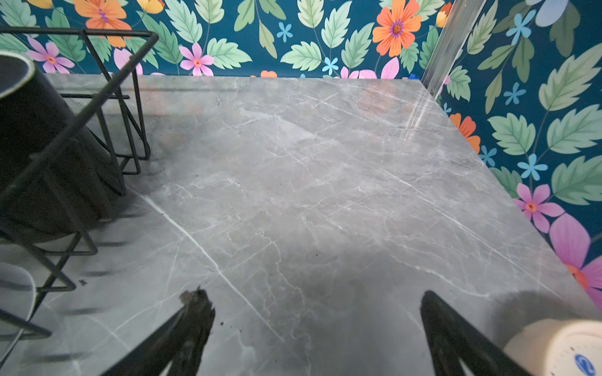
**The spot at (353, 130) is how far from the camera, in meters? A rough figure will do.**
The spot at (353, 130) sits about 0.31 meters away.

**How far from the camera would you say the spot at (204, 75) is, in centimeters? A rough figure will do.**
I'd estimate 42 centimeters.

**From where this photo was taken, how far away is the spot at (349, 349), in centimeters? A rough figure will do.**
About 15 centimeters.

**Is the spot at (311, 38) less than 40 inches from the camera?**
yes

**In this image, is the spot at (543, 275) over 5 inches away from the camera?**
yes

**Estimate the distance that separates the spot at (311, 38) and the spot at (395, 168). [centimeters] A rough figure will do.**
approx 28 centimeters

